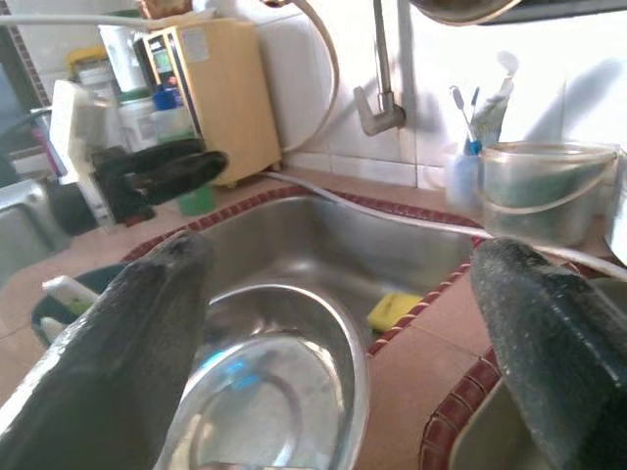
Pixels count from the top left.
Prompt: For this image, determine the depth of point 269,258. Tell me briefly.
Response: I'd say 72.3 cm.

Prompt: Which of these two is further from the camera: point 338,371, point 434,246? Tell me briefly.
Response: Point 434,246 sits farther back.

Prompt: Length of the straight line joining point 253,181 and point 564,164? Tell me briefly.
Response: Around 54.3 cm, point to point.

Prompt: Using depth, how far is point 266,431 from point 434,246? Tell me briefly.
Response: I get 37.4 cm.

Prompt: So how far is point 324,410 from point 338,371? Tell me briefly.
Response: My estimate is 1.8 cm.

Prompt: distance camera point 564,164
Tell me briefly.
Response: About 35.3 cm from the camera.

Prompt: What is the distance between the camera and point 324,410? Tell me briefly.
Response: Close to 17.9 cm.

